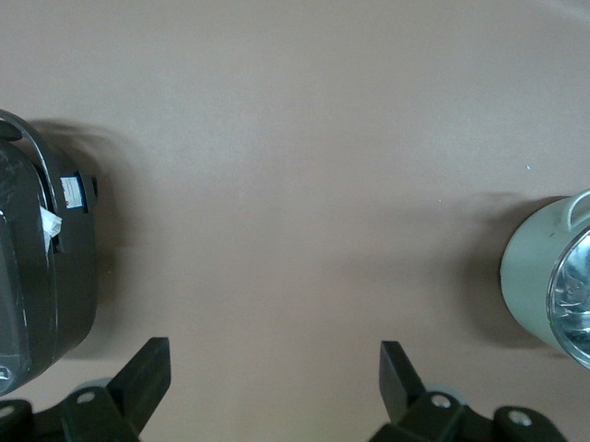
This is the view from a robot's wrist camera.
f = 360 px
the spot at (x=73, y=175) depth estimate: 0.516 metres
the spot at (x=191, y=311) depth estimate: 0.624 metres
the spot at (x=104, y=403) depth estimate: 0.101 metres
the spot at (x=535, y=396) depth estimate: 0.633 metres
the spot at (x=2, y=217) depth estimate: 0.423 metres
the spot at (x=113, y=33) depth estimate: 0.561 metres
